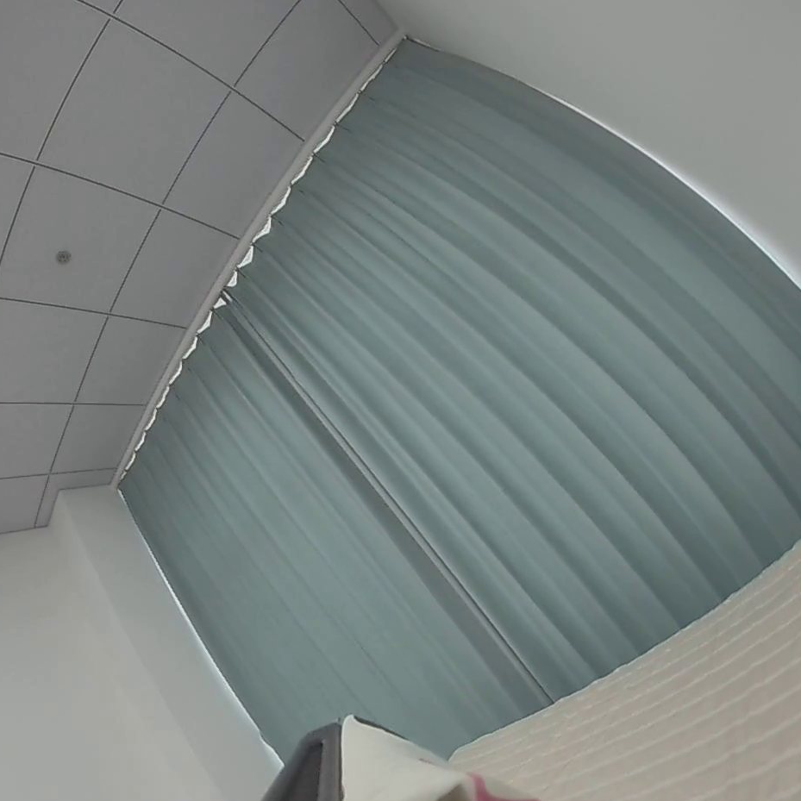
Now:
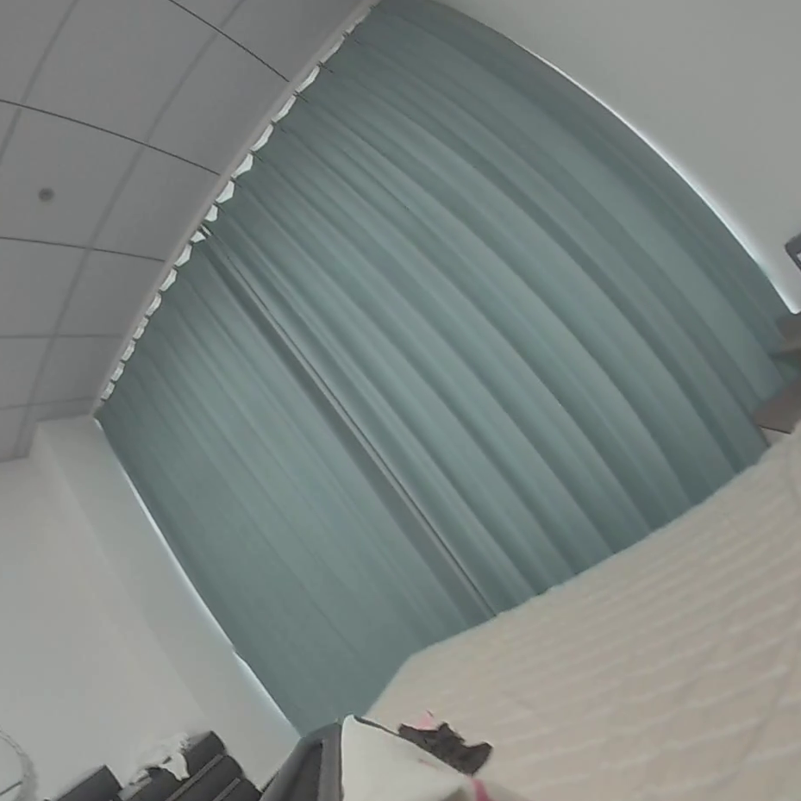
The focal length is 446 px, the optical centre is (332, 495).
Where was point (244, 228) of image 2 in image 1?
[265, 293]
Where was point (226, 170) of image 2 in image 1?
[246, 234]
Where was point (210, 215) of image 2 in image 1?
[231, 280]
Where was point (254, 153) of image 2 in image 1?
[274, 215]
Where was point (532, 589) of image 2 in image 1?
[593, 671]
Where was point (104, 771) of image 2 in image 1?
out of view
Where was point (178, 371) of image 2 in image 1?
[200, 441]
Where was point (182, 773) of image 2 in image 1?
out of view
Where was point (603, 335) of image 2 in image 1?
[652, 384]
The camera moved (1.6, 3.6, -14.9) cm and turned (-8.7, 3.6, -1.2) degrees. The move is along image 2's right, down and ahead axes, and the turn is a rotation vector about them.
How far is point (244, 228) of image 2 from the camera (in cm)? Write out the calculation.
Match in image 1: (265, 293)
Lens distortion: too large to triangulate
Depth by eye ≈ 213.1 cm
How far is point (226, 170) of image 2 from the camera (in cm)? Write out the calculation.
Match in image 1: (246, 234)
Lens distortion: too large to triangulate
Depth by eye ≈ 203.0 cm
